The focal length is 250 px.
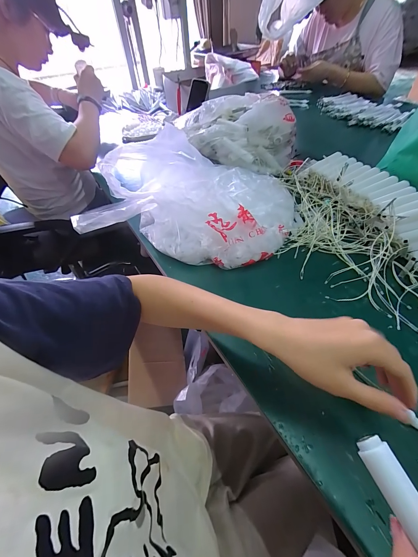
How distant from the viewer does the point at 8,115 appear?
24.03 inches

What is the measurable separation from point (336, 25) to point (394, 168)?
2.710 ft

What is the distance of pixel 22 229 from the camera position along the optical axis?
2.571ft

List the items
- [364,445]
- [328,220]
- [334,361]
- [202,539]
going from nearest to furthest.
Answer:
[364,445] → [334,361] → [202,539] → [328,220]

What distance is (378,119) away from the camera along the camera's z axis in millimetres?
773

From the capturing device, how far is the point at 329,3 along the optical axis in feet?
2.819

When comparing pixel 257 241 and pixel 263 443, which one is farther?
pixel 263 443

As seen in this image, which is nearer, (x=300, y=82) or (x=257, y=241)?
(x=257, y=241)

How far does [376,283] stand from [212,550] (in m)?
0.475

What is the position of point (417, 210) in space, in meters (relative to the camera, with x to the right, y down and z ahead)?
(0.343, -0.112, 0.404)

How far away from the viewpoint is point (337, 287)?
1.283 ft

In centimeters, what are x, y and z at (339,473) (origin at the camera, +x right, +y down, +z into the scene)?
(13.1, 19.5, 24.5)

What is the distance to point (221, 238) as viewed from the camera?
0.427 m

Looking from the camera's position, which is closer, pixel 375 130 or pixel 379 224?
pixel 379 224

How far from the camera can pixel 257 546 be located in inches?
14.84

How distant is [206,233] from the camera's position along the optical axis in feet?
1.413

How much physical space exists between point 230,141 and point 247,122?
0.183 ft

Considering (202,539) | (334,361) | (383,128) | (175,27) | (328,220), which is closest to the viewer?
(334,361)

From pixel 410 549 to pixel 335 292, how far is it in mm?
290

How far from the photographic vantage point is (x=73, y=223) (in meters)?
0.425

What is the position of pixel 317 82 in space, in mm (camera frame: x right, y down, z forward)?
(442, -802, 1002)

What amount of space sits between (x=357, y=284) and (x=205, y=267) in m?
0.250

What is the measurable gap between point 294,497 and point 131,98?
1.473 meters
